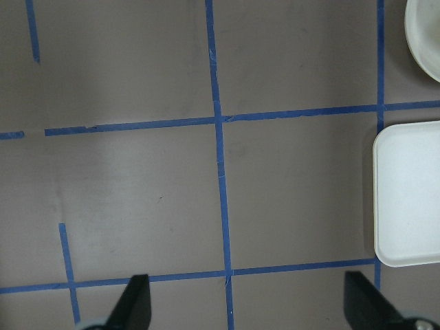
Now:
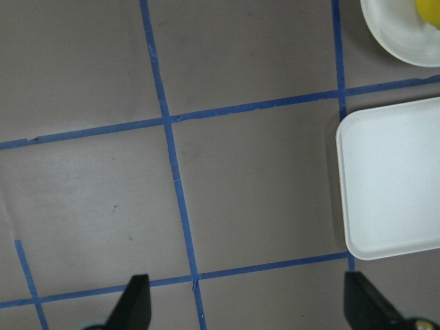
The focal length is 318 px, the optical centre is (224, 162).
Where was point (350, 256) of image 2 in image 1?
[377, 263]
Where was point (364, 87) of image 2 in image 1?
[401, 104]
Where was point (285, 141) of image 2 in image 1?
[326, 148]
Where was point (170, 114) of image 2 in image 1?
[222, 114]
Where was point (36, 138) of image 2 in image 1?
[95, 126]
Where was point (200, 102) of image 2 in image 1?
[251, 106]
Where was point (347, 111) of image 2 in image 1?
[384, 125]
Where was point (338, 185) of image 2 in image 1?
[371, 194]
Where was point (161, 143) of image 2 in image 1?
[211, 140]
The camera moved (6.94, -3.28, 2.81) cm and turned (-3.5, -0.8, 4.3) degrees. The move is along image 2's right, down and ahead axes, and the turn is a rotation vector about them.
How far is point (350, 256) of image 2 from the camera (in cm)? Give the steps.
In image 1: (377, 263)
Lens distortion: small
With the camera's turn undone = (377, 263) rotated by (3.5, 0.8, -4.3) degrees = (386, 231)
Parallax in x = 386 − 350 = 36 px
Pixels from centre = 386 − 224 = 162 px
Depth = (focal length × move right − pixels from centre × move ahead) / parallax = (318 × 6.94 − 162 × 2.81) / 36 = (2206.92 − 455.22) / 36 = 1751.7 / 36 = 48.7 cm
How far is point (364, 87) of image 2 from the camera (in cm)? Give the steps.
In image 1: (401, 104)
Lens distortion: small
With the camera's turn undone = (401, 104) rotated by (3.5, 0.8, -4.3) degrees = (404, 69)
Parallax in x = 404 − 364 = 40 px
Pixels from centre = 404 − 224 = 180 px
Depth = (focal length × move right − pixels from centre × move ahead) / parallax = (318 × 6.94 − 180 × 2.81) / 40 = (2206.92 − 505.8) / 40 = 1701.12 / 40 = 42.5 cm
